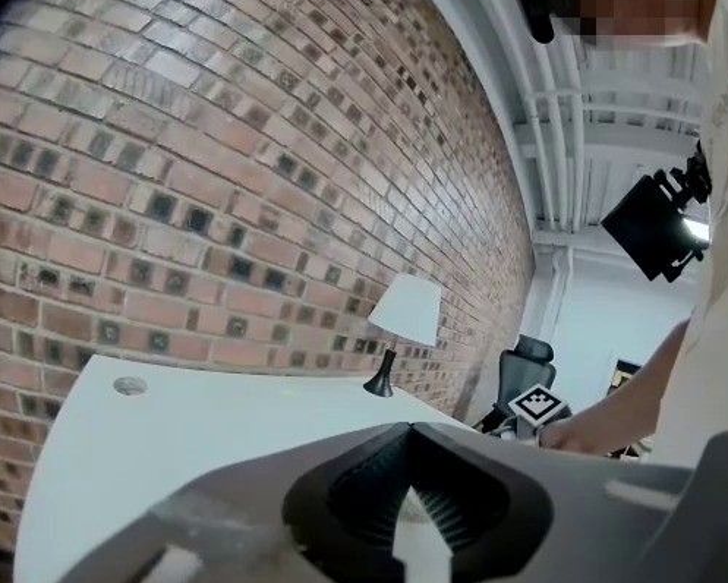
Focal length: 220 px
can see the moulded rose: false
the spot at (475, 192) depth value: 101.0 cm
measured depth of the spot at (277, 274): 50.0 cm
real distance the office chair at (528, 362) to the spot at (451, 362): 65.4 cm
